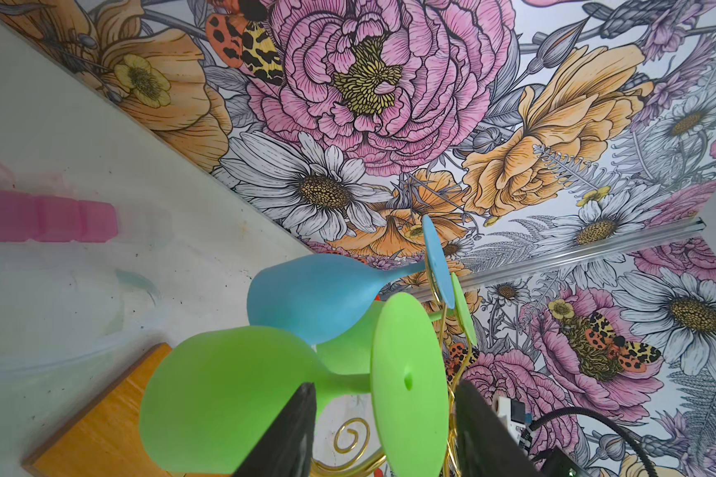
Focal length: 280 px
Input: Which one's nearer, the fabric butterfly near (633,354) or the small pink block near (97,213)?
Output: the small pink block
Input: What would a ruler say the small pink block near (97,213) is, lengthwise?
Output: approx. 4.0 centimeters
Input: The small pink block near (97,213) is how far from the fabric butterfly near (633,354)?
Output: approx. 108.1 centimeters
